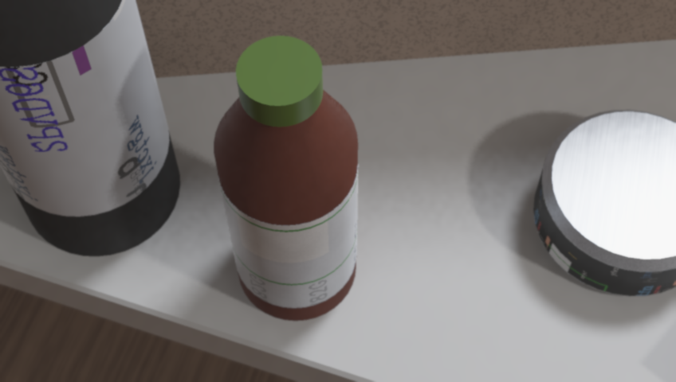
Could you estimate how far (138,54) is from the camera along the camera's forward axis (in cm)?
43.3

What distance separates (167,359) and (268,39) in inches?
32.47

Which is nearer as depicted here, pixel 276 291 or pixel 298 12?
pixel 276 291

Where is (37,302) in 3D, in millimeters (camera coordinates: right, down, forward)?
(-327, 122, 1198)

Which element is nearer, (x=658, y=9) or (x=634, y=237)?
(x=634, y=237)

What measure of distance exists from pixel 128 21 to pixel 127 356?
0.802 meters

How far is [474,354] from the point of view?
492 millimetres

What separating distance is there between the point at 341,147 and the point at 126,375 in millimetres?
807

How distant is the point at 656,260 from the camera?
1.565 ft

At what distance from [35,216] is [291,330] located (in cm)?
12.7

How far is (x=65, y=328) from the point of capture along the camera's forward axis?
1182 millimetres

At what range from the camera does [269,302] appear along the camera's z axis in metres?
0.490

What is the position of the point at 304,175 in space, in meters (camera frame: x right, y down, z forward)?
(-0.012, -0.006, 0.402)

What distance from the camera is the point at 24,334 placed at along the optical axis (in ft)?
3.868

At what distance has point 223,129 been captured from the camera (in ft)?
1.355

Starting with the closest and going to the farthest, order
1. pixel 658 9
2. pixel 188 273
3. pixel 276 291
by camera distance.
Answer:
pixel 276 291 < pixel 188 273 < pixel 658 9

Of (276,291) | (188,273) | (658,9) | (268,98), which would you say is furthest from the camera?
(658,9)

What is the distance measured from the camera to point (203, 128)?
1.818 ft

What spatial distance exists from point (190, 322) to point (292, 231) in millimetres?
101

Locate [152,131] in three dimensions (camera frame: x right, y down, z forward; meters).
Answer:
(-0.080, -0.025, 0.472)

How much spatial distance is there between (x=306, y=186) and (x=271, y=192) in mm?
13

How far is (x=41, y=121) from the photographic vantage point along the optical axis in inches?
16.48

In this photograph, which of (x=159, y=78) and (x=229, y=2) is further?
(x=159, y=78)
